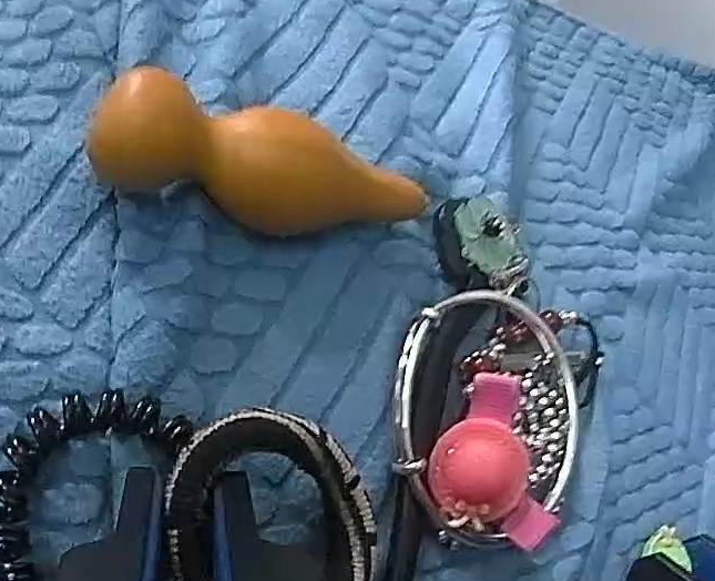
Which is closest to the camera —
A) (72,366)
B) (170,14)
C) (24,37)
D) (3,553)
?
(3,553)

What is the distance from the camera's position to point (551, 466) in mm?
178

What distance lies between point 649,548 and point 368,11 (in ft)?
0.651

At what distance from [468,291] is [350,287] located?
3.6 centimetres

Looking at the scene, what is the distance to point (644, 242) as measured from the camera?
261mm

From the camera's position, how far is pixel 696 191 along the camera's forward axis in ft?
1.000

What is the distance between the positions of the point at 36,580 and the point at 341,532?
0.059 meters

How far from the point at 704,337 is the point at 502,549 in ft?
0.493

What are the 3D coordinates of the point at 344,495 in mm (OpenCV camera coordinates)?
(-2, 37, 122)

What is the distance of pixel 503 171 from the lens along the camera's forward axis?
214 millimetres

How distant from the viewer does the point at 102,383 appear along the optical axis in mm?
133

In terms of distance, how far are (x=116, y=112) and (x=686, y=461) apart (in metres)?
0.221

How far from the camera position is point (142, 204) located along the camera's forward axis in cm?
14.9

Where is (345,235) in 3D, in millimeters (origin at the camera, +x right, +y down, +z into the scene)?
(-3, -14, 177)

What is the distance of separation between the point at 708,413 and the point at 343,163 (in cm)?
18.6

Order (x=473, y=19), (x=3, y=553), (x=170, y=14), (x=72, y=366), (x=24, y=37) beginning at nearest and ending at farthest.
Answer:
(x=3, y=553)
(x=72, y=366)
(x=24, y=37)
(x=170, y=14)
(x=473, y=19)

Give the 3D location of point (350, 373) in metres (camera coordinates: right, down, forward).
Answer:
(-0.001, 0.020, 0.163)

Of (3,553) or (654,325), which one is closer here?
(3,553)

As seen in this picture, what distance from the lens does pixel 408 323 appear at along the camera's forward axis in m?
0.174

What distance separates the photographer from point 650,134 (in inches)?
11.79

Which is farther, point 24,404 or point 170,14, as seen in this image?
point 170,14

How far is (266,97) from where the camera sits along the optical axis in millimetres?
184

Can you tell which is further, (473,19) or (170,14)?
(473,19)
